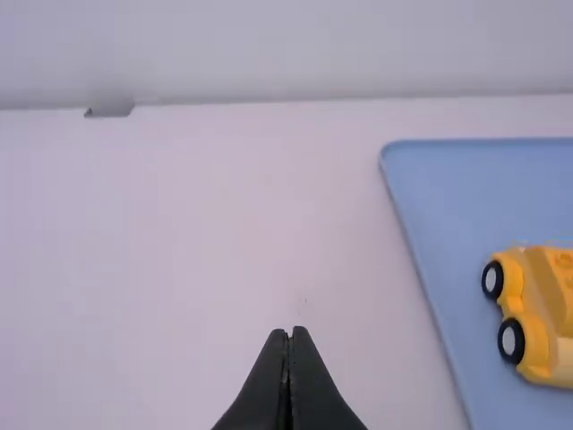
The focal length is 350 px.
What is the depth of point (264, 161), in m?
0.40
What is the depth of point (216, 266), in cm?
29.4
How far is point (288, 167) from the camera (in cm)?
39.5
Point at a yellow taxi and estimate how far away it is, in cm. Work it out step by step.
Location: (537, 309)
Endpoints: (527, 247), (527, 381)
Size in the image = 381 - 247 = 134 px
Real size: about 8.6 cm
Distance from the camera = focal length * real size / size in the image = 350 * 8.6 / 134 = 22.5 cm
